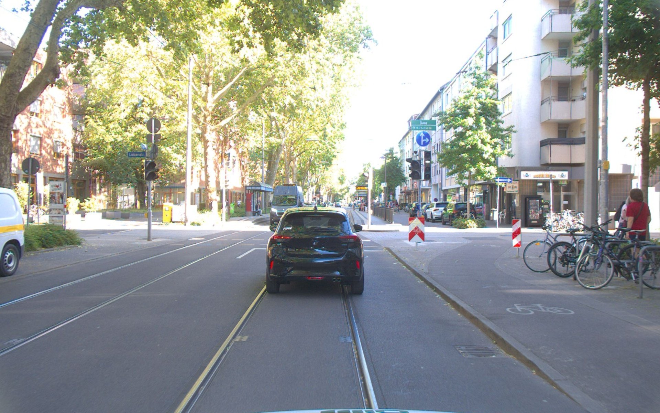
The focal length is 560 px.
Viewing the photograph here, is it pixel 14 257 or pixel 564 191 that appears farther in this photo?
pixel 564 191

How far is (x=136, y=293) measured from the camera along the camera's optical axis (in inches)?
367

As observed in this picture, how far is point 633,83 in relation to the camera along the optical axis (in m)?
16.2

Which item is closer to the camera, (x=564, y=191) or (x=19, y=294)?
(x=19, y=294)

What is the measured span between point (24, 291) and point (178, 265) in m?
4.34

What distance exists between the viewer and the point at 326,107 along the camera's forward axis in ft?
210

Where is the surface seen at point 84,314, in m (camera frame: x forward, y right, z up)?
(7.79, -3.52, -1.49)

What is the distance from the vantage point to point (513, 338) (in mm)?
6209

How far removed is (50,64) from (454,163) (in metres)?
25.7

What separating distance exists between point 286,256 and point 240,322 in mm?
1836

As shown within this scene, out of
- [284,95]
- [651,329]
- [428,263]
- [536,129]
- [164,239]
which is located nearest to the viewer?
[651,329]

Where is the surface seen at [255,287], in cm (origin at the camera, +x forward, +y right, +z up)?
(1019, -147, -148)

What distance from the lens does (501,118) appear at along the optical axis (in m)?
42.5

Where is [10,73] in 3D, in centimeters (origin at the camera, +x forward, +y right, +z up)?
(1444, -845, 321)

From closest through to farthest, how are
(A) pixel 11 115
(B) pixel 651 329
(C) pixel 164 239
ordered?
1. (B) pixel 651 329
2. (A) pixel 11 115
3. (C) pixel 164 239

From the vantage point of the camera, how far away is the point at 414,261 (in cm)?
1431

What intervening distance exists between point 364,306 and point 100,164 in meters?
48.0

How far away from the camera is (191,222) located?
35609mm

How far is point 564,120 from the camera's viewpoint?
3731cm

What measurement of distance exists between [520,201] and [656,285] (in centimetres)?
2926

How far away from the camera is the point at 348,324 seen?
23.4ft

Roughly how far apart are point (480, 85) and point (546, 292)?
92.4ft
